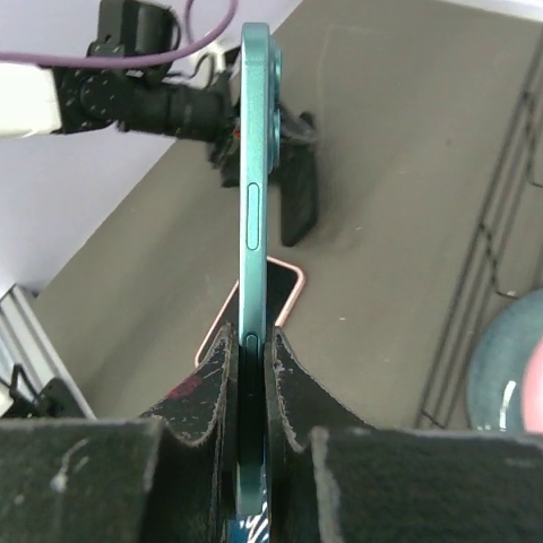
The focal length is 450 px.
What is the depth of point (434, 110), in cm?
52.3
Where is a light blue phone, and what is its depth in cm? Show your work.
Position in the image: (260, 51)
Edges: (253, 514), (261, 24)
Size in the image = √((261 - 253)² + (514 - 24)²) = 490 px
Real size ≈ 12.4 cm
Distance from the camera = focal length × real size / size in the image = 450 × 12.4 / 490 = 11.4 cm
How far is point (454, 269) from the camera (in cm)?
44.0
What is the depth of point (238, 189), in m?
0.599
